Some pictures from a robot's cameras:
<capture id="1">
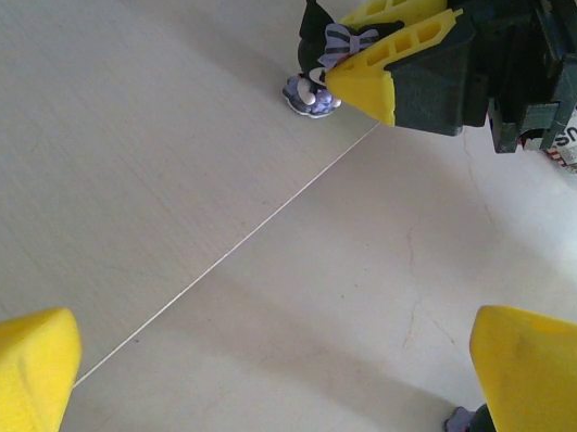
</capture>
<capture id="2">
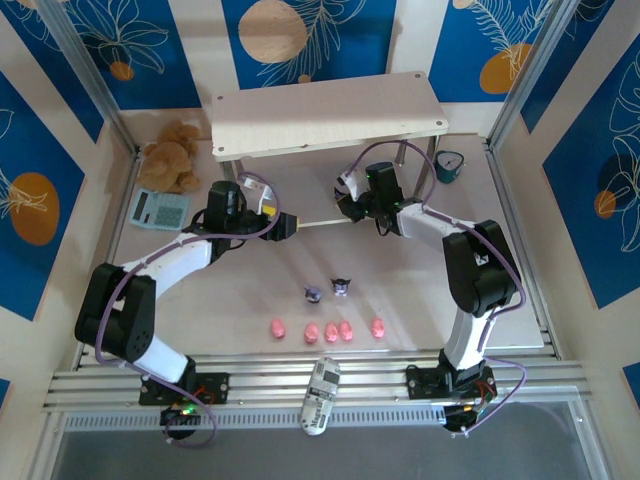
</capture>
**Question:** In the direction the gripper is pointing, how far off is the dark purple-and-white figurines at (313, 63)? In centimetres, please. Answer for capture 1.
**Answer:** Roughly 15.2cm.

